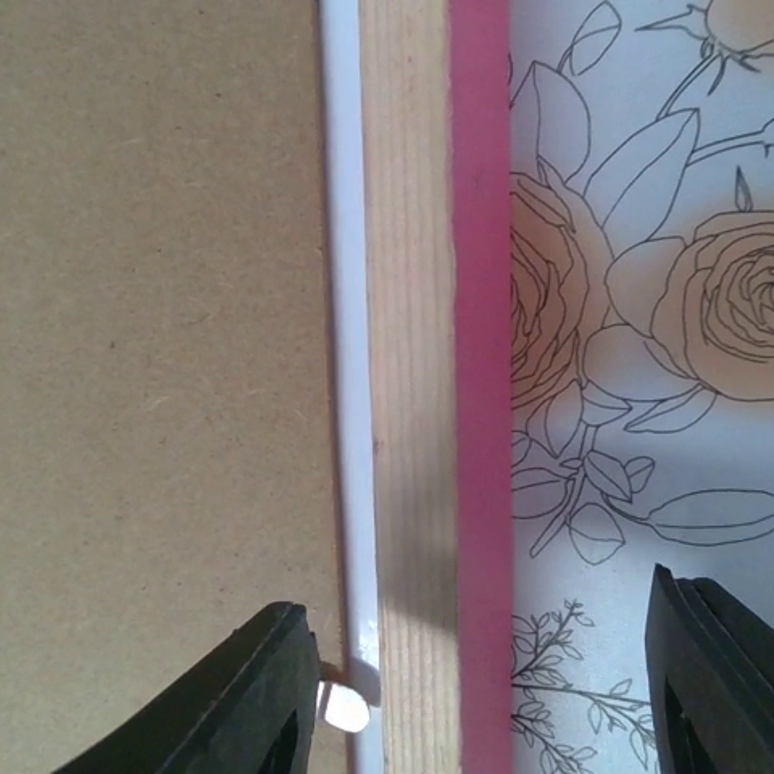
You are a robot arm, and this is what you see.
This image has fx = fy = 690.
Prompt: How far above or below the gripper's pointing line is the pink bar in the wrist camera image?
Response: up 6.3 cm

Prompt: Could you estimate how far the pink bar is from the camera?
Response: 9.8 cm

